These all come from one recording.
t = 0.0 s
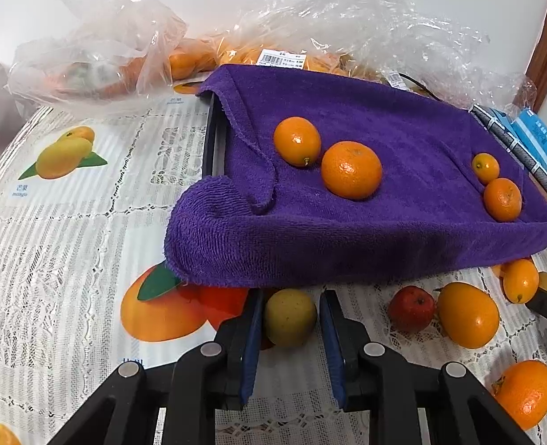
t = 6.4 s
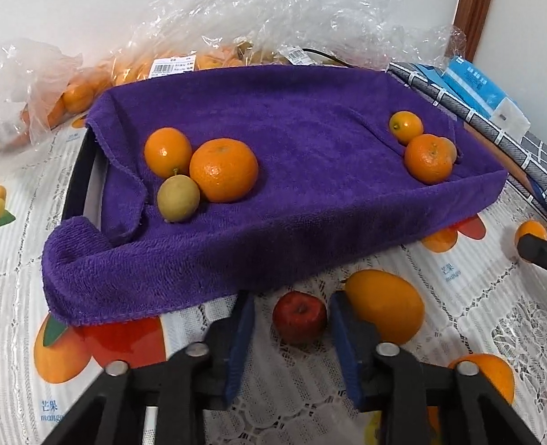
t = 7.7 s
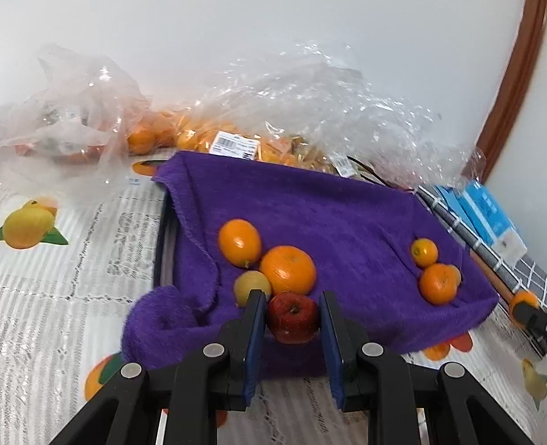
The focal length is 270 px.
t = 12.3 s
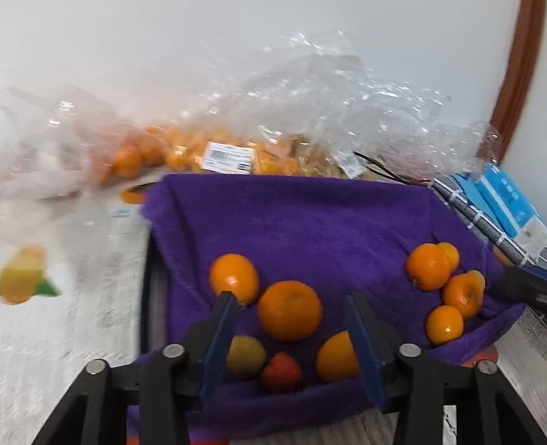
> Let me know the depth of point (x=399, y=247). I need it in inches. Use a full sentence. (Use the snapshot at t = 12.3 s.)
Point (x=399, y=247) is at a depth of 10 inches.
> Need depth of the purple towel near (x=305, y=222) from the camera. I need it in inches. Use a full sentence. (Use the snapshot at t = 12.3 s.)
The z-distance from the camera to the purple towel near (x=305, y=222) is 11 inches.
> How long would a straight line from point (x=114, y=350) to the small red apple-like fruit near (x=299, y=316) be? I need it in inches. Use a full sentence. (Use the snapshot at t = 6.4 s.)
The real-world distance between point (x=114, y=350) and the small red apple-like fruit near (x=299, y=316) is approximately 3 inches.
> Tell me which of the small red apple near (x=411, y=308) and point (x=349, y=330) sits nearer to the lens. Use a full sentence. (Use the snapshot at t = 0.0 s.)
Looking at the small red apple near (x=411, y=308) and point (x=349, y=330), what sits nearer the lens is point (x=349, y=330).
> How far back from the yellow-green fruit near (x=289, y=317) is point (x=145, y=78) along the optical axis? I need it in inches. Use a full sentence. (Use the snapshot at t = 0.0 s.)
Point (x=145, y=78) sits deeper in the scene than the yellow-green fruit near (x=289, y=317), by 3 inches.
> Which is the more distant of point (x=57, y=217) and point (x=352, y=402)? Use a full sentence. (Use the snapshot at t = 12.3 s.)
Of point (x=57, y=217) and point (x=352, y=402), the more distant from the viewpoint is point (x=57, y=217).
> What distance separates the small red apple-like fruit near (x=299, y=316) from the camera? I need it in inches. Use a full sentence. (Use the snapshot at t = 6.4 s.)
Looking through the camera, the small red apple-like fruit near (x=299, y=316) is about 4 inches away.
